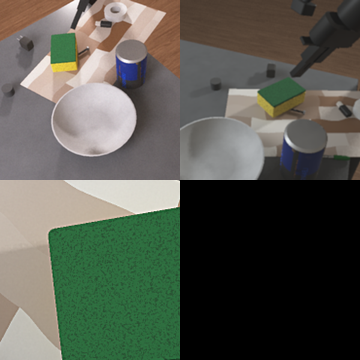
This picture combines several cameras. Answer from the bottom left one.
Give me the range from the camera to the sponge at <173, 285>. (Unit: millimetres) About 189 millimetres.
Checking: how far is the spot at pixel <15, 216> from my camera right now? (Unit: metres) About 0.259 metres.
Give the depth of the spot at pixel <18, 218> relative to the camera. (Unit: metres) About 0.259 metres.
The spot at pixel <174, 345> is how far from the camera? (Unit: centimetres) About 18.8 centimetres.
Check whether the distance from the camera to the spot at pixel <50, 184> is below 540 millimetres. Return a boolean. True
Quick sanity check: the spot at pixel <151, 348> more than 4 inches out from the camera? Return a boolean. True
